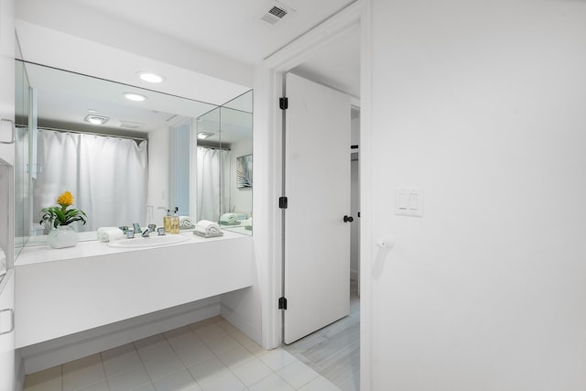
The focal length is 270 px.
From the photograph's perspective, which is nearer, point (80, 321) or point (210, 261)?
point (80, 321)

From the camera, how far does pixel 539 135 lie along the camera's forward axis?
904 millimetres

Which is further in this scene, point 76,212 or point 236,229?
point 236,229

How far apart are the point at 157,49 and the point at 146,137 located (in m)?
0.86

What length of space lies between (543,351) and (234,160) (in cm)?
229

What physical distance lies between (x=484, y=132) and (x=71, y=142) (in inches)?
101

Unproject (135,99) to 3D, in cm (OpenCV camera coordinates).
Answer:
(-130, -80, 226)

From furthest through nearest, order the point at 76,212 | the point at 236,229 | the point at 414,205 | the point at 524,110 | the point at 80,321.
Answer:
the point at 236,229 → the point at 76,212 → the point at 80,321 → the point at 414,205 → the point at 524,110

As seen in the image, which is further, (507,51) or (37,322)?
(37,322)

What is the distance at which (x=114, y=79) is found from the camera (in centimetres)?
201

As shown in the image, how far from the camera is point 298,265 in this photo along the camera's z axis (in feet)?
7.29

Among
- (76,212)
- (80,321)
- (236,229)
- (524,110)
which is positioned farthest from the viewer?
(236,229)

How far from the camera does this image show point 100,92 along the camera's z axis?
2100 millimetres

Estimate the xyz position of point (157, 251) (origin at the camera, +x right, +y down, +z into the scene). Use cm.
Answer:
(-89, 37, 179)

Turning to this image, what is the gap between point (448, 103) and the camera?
1127mm

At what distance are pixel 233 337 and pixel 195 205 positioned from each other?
1245 mm

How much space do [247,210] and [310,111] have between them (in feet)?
3.29

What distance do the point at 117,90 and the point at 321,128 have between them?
165cm

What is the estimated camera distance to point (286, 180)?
7.04 feet

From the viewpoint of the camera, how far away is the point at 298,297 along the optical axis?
2238 millimetres

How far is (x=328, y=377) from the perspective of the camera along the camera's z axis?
1810 millimetres

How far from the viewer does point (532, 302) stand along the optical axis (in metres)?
0.93

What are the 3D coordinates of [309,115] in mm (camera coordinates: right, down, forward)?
(141, -664, 2279)
